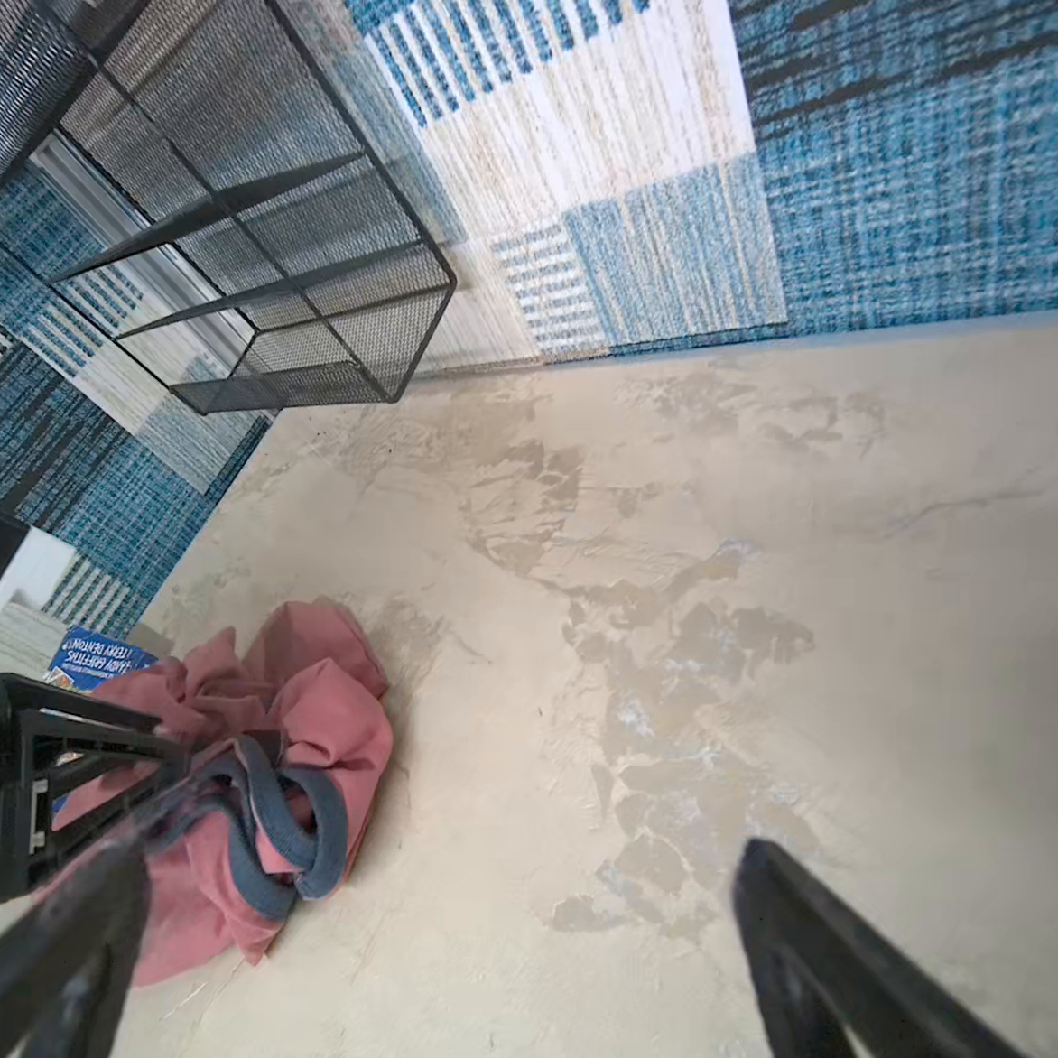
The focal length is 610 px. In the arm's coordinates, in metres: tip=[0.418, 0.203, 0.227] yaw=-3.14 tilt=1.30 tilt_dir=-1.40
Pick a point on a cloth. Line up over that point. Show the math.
Cloth: at (324, 714)
Where the gripper would land: (738, 1052)
Offset right in the picture ≈ -0.174 m
Offset up in the picture ≈ 0.155 m
Picture right, in the arm's axes = (cos(yaw), sin(yaw)) = (cos(-3.14), sin(-3.14)) = (-1.000, -0.002)
Picture up, in the arm's axes = (-sin(yaw), cos(yaw)) = (0.002, -1.000)
Move = offset right · picture right + offset up · picture up = -0.174 · (-1.000, -0.002) + 0.155 · (0.002, -1.000) = (0.174, -0.155) m
New position = tip + move = (0.418, 0.203) + (0.174, -0.155) = (0.592, 0.048) m
Length of the move = √(0.174² + (-0.155)²) = 0.233 m
Already lined up (within 0.02 m)? 0.233 ≥ 0.02, so no
